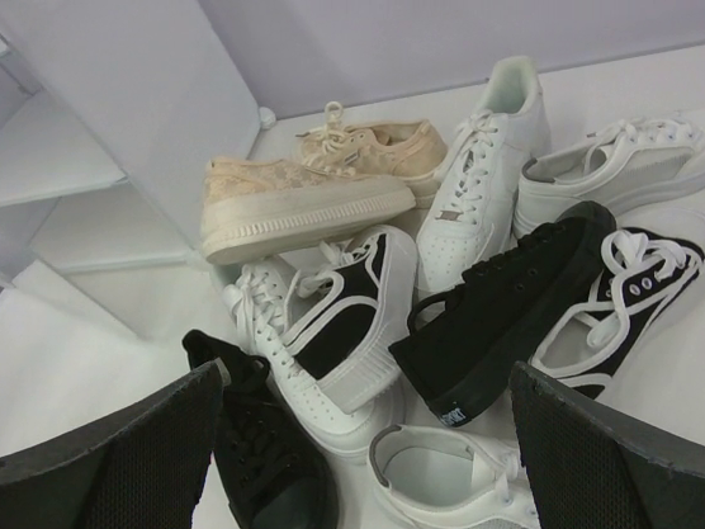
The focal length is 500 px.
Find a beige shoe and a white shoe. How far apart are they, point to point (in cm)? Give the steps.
Beige shoe: pixel (277, 206), depth ≈ 43.1 cm
White shoe: pixel (640, 161), depth ≈ 44.6 cm
Offset across the image ≈ 33.0 cm
Depth offset = 44.6 − 43.1 = 1.5 cm
Total distance = √(offset across the image² + depth offset²) = √(33.0² + 1.5²) = 33.0 cm
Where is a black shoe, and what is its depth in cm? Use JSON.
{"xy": [274, 472], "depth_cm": 40.4}
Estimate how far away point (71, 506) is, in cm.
7.4
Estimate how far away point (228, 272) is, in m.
0.50
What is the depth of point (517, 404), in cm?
13.8
